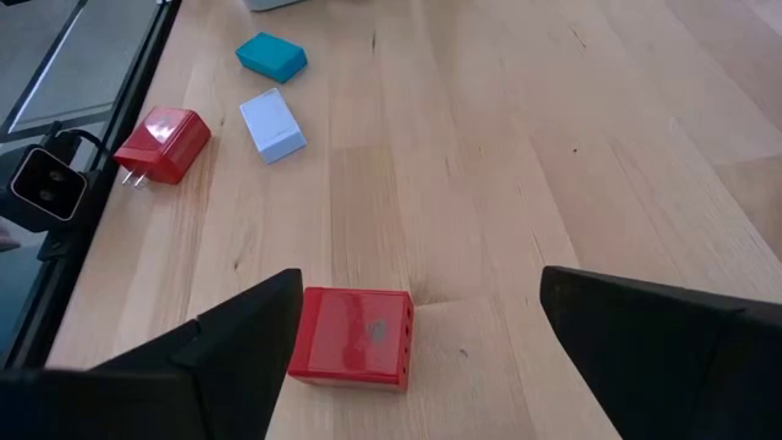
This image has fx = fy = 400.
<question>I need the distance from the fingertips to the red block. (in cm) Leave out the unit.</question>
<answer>9.4</answer>
